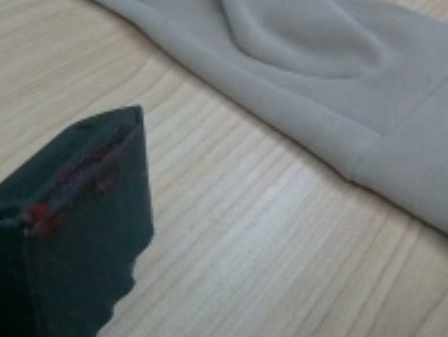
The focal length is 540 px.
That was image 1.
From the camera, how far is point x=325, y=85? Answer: around 194mm
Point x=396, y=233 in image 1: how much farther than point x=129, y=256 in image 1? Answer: around 70mm
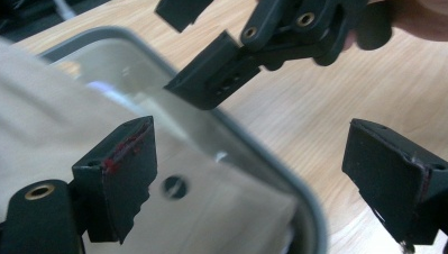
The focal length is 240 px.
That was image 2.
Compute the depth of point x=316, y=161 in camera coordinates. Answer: around 243mm
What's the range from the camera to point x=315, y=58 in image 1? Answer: around 200mm
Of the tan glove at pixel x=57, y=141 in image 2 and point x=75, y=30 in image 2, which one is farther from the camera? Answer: point x=75, y=30 in image 2
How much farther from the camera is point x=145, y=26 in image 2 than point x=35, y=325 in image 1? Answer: 310mm
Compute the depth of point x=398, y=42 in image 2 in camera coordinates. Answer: around 330mm
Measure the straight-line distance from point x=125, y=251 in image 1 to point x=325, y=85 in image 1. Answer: around 127mm
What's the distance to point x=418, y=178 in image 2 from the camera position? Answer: around 64mm
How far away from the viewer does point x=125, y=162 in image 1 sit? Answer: around 83mm
